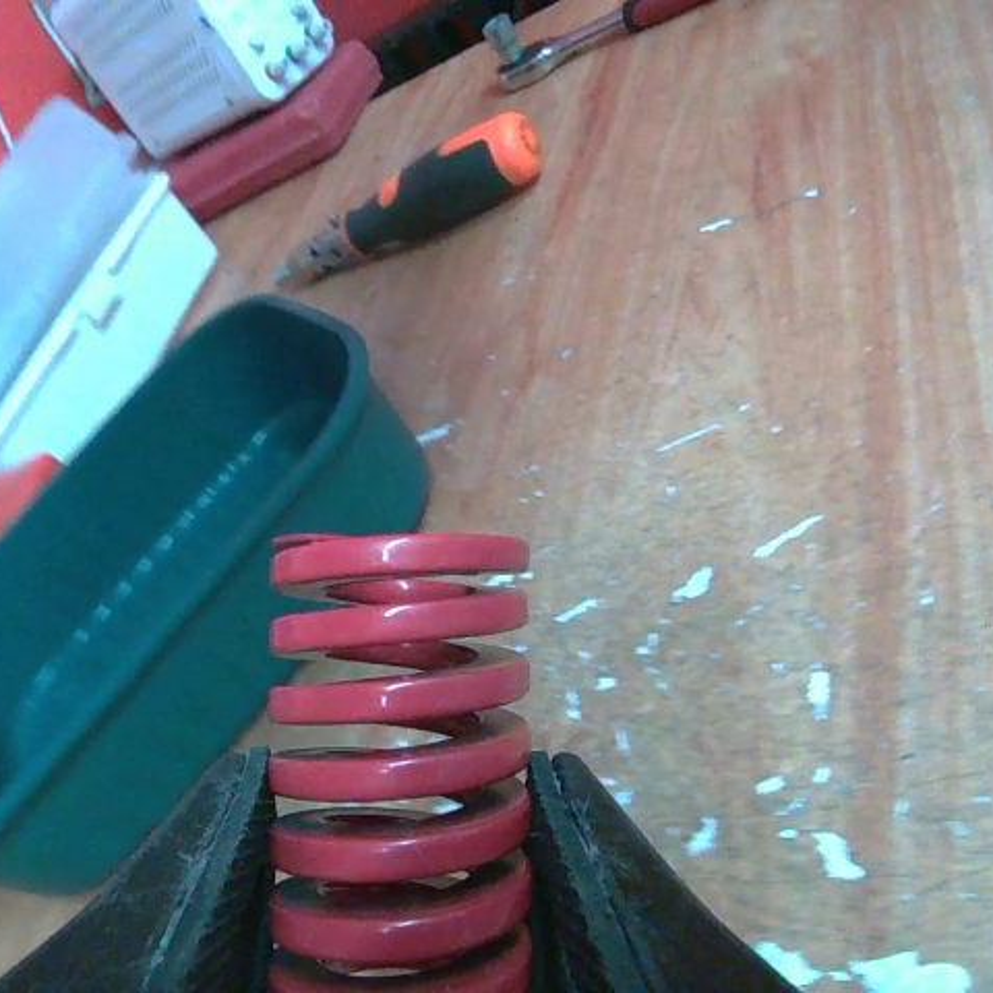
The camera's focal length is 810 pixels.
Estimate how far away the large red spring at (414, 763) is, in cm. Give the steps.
Real size ~ 2.6 cm
Endpoints: (271, 764), (526, 763)
Size in the image = sqrt((526 - 271)**2 + (764 - 763)**2) = 255 px
Distance from the camera = focal length * real size / size in the image = 810 * 2.6 / 255 = 8.3 cm
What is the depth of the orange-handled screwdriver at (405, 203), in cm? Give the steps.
Real size ~ 3.7 cm
Endpoints: (392, 176), (424, 241)
Size in the image = sqrt((424 - 392)**2 + (241 - 176)**2) = 72 px
Distance from the camera = focal length * real size / size in the image = 810 * 3.7 / 72 = 41.6 cm
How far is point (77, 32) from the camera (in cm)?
65.6
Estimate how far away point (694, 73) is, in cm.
38.2
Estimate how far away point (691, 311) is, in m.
0.289
